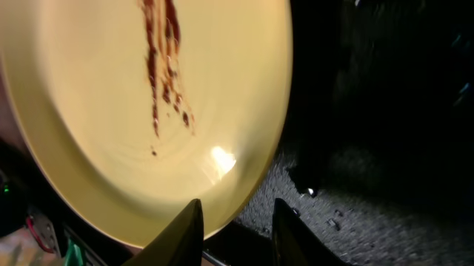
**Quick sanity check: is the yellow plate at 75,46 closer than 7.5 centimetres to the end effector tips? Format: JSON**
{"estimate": false}

